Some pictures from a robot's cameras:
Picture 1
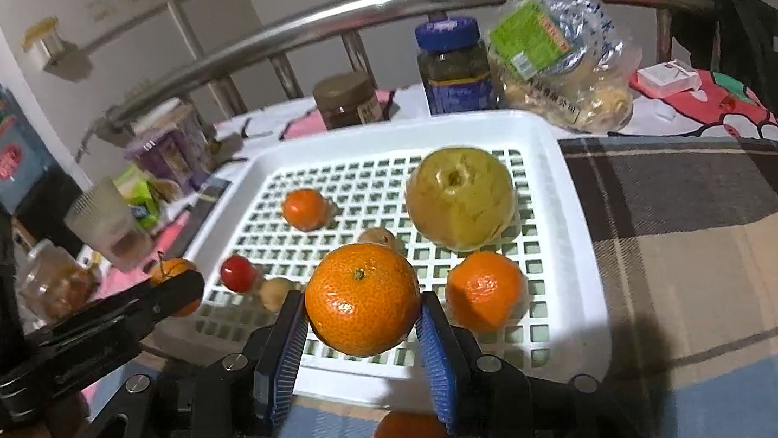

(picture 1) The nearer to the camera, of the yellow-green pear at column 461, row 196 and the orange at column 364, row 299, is the orange.
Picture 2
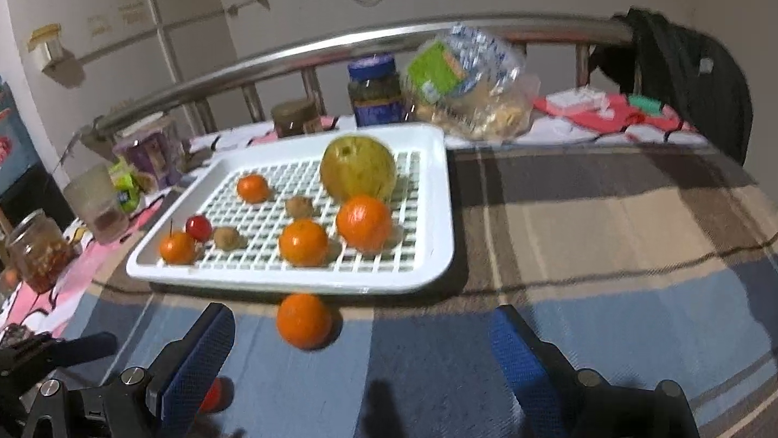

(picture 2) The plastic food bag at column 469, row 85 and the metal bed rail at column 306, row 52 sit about 0.34 m from each other.
